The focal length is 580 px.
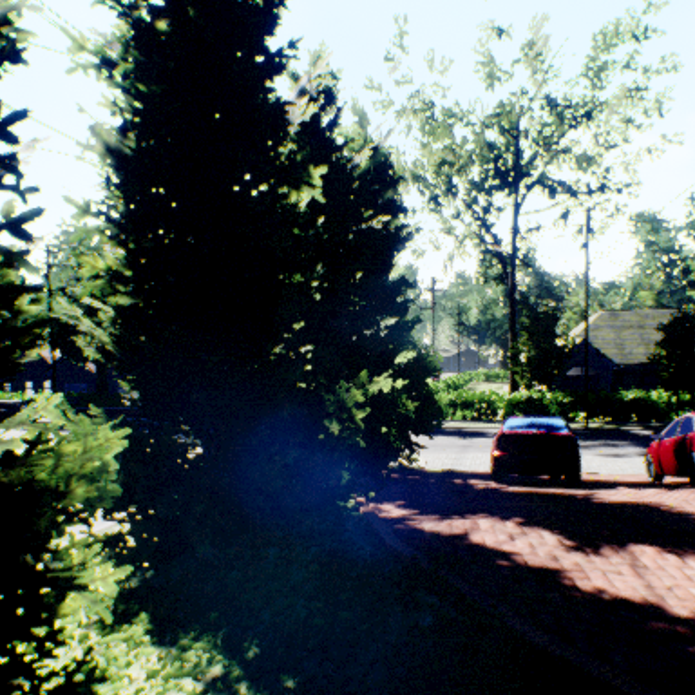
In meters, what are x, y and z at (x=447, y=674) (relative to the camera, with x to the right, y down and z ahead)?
(0.80, 2.60, 4.37)

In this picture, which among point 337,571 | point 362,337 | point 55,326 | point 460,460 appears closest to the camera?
point 337,571

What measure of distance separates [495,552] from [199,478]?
4.36 metres

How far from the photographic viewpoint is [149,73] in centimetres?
895

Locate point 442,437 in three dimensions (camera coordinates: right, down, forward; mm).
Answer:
(4919, 4646, 29316)

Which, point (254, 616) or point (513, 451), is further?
point (513, 451)

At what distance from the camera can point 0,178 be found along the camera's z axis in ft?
15.8

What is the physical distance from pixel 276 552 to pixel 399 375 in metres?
12.8

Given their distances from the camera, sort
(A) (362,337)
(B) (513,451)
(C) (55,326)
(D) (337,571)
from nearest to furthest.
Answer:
(D) (337,571), (B) (513,451), (A) (362,337), (C) (55,326)

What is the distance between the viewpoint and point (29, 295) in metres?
4.30

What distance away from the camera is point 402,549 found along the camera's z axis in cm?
691

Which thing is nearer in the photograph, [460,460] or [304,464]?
[304,464]

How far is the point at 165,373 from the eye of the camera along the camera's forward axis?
8.62 metres

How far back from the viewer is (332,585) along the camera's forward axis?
5965 mm

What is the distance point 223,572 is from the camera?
6693 millimetres

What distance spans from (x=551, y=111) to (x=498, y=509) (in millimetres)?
28437

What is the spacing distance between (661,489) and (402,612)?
27.5 ft

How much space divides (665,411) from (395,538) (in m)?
32.0

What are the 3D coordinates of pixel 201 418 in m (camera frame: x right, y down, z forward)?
(-2.25, 1.13, 9.07)

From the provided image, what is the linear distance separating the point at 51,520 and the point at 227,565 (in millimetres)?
3239

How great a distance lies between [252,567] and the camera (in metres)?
6.98

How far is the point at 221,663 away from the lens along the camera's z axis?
5150 mm

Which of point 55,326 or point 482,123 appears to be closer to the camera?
point 482,123
